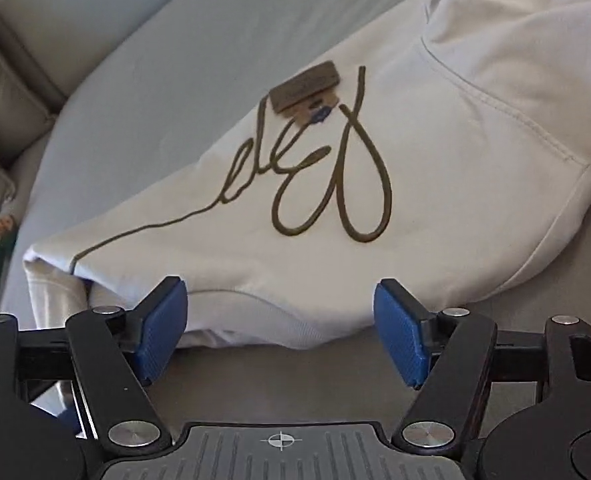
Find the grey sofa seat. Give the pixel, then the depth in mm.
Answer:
(156, 22), 616 mm

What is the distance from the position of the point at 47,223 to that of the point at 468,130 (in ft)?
1.889

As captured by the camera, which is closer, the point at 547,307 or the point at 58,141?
the point at 547,307

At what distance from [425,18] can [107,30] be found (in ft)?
2.139

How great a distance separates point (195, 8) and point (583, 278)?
20.62 inches

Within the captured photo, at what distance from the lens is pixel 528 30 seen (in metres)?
0.213

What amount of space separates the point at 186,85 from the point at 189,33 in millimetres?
95

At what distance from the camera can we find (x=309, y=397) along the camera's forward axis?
0.746 feet

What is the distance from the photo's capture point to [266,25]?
0.418 m

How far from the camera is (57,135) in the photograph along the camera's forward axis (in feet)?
2.456

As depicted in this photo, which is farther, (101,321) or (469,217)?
(469,217)

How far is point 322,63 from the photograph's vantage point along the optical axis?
0.997 feet

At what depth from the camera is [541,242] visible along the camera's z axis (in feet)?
0.604

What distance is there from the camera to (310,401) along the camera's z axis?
0.227 metres

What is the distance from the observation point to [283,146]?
297 millimetres

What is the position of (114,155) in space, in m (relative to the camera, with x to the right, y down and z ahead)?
(-0.206, -0.093, 0.535)

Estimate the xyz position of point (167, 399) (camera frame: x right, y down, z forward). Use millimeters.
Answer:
(-78, 100, 290)

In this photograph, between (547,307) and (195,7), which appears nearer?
(547,307)
